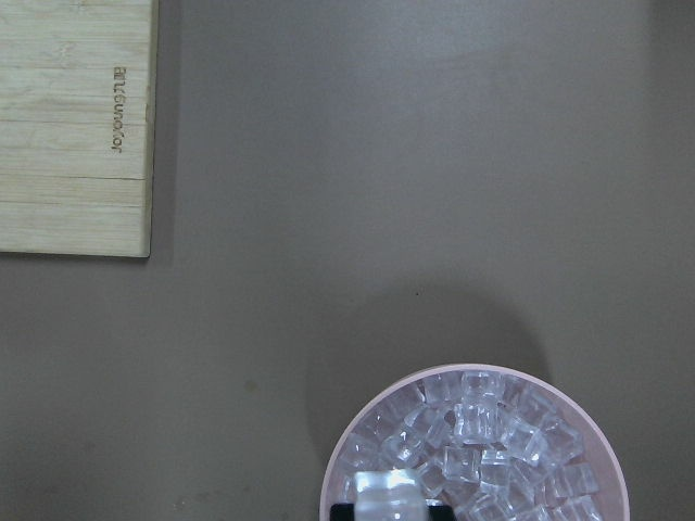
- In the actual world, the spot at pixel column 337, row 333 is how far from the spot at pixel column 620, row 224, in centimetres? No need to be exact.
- My estimate is 25 centimetres.
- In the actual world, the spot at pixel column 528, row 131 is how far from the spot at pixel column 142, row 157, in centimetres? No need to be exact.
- My estimate is 32 centimetres.
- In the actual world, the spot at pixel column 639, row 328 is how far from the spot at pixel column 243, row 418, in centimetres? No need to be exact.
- My estimate is 34 centimetres.
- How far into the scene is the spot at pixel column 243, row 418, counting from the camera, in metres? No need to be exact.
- 0.43 metres or so.
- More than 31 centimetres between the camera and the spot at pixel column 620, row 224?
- yep
